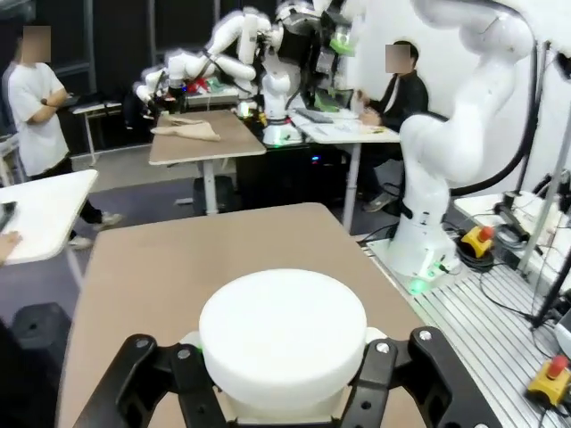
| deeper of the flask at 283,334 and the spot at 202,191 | spot at 202,191 |
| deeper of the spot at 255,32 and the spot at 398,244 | spot at 255,32 |
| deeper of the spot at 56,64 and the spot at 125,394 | spot at 56,64 |
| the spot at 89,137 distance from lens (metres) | 3.65 |
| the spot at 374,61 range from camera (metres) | 3.90 |
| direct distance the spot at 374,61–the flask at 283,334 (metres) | 4.55 |
